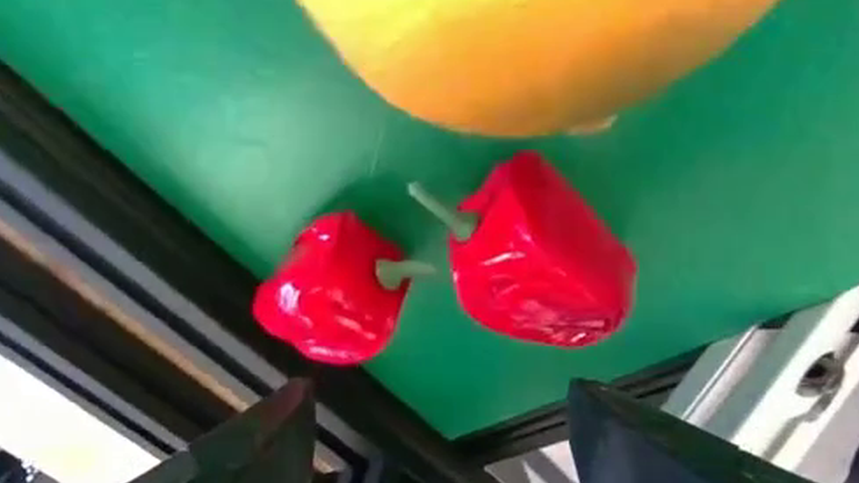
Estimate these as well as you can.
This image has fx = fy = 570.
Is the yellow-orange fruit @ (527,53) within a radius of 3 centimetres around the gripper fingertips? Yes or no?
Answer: No.
